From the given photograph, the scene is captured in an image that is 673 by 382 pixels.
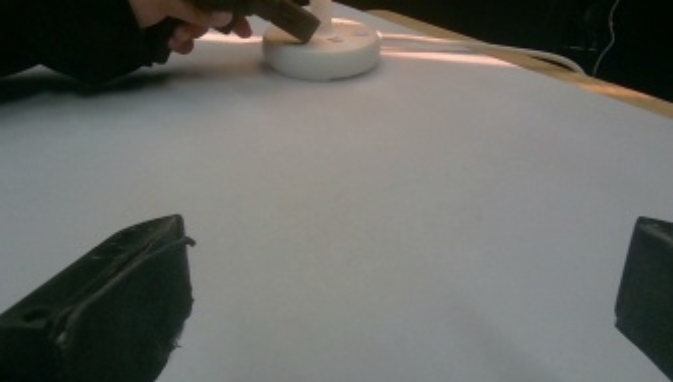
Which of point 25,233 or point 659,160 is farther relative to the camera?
point 659,160

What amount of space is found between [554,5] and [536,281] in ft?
5.42

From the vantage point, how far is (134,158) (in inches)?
12.04

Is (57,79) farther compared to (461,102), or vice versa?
(57,79)

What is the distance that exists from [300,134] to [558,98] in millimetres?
242

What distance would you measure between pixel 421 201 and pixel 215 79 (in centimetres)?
25.1

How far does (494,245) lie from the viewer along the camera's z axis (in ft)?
0.77

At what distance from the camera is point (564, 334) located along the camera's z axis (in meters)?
0.19

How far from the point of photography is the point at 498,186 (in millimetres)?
278

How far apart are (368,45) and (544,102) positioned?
0.17 m

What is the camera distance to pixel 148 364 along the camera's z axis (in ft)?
0.25

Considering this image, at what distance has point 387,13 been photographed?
26.80 inches

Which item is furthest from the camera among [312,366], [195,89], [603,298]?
[195,89]

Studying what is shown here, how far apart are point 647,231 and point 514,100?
34.1cm

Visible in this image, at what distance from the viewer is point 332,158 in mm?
305

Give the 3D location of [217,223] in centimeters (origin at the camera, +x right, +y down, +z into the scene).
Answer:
(-6.6, 1.8, 24.8)

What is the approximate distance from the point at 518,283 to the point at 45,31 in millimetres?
377

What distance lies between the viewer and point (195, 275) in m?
0.22

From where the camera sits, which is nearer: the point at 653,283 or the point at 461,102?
the point at 653,283

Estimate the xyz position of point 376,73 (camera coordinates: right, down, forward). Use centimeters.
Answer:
(4.1, -11.6, 43.9)

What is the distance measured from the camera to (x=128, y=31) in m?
0.36

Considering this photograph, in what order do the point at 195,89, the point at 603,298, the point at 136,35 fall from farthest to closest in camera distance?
the point at 195,89
the point at 136,35
the point at 603,298

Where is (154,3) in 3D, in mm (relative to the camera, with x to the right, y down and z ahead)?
(-141, -146, 354)
